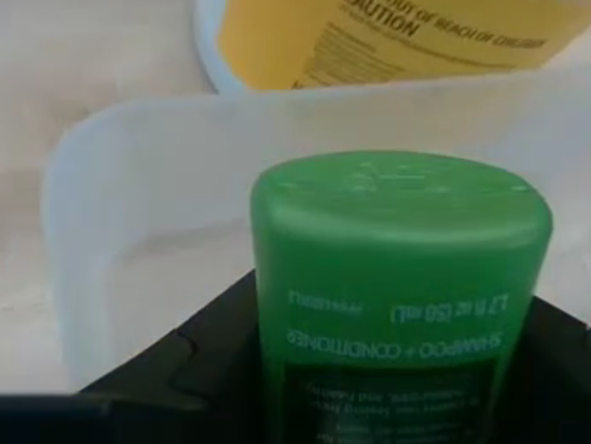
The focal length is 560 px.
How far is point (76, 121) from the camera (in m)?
0.166
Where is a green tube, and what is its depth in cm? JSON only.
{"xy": [401, 236], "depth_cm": 5.9}
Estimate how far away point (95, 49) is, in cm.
17.7
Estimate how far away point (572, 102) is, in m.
0.239
